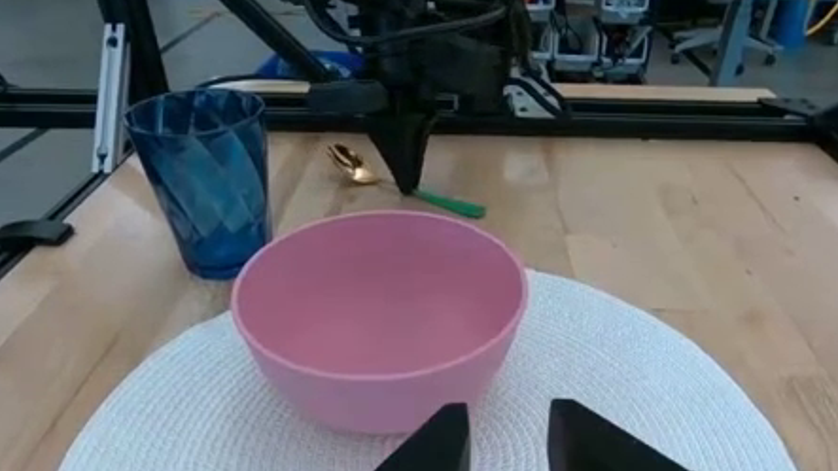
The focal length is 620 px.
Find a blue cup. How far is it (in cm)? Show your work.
Position in the image: (210, 176)
Edges: (160, 200), (265, 158)
Apparent span = √((265 - 160)² + (200 - 158)²) = 113 px
Physical span ≈ 7.4 cm
Distance = focal length × physical span / apparent span = 620 × 7.4 / 113 = 40.6 cm
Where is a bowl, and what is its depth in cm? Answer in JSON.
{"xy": [379, 299], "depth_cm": 38.7}
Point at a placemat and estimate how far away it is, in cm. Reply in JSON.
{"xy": [199, 470], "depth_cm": 30.5}
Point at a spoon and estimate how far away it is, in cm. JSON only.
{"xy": [350, 163], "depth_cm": 59.7}
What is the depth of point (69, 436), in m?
0.326
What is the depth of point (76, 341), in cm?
38.8
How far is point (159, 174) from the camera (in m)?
0.393
